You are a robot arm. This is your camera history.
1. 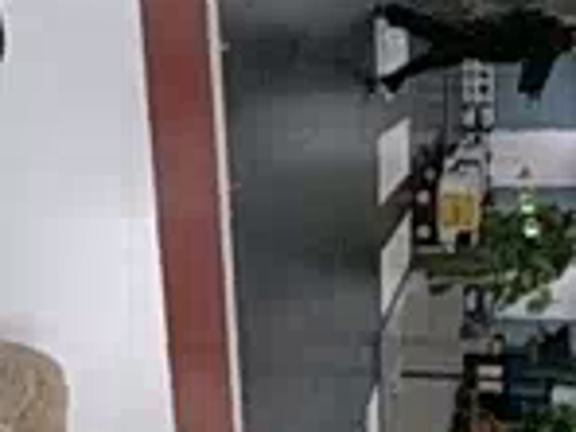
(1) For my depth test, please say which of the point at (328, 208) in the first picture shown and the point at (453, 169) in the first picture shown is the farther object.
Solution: The point at (453, 169) in the first picture shown.
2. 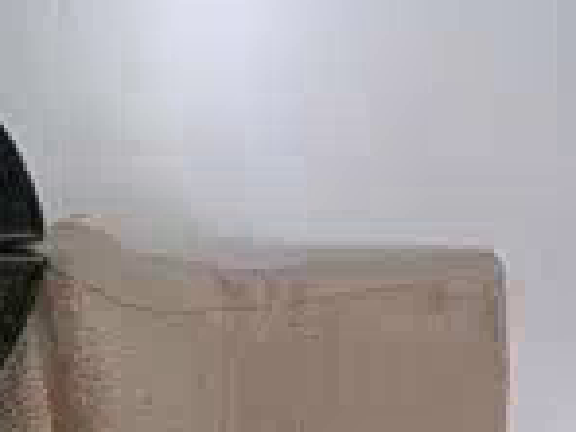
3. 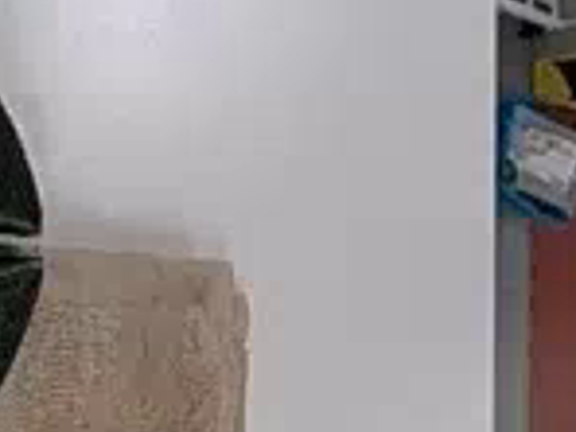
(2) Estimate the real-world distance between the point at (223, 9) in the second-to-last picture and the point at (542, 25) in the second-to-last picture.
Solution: Roughly 0.23 m.
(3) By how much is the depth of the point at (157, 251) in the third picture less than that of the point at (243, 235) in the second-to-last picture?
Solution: 0.07 m.
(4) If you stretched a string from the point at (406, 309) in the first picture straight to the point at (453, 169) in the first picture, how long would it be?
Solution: Roughly 2.08 m.
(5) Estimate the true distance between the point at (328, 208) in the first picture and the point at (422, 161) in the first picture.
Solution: Roughly 4.84 m.
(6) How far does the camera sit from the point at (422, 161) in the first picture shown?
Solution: Roughly 9.53 m.
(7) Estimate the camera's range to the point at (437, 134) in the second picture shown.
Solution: Roughly 0.42 m.
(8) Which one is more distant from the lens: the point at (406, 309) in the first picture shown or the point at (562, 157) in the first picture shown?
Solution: The point at (562, 157) in the first picture shown.
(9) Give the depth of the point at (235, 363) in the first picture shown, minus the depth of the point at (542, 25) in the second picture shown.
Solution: 2.83 m.
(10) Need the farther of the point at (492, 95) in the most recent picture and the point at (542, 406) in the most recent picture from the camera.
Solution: The point at (542, 406) in the most recent picture.
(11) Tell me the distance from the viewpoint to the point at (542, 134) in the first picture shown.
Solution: Roughly 13.12 m.
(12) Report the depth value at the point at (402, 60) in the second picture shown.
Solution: Roughly 0.40 m.
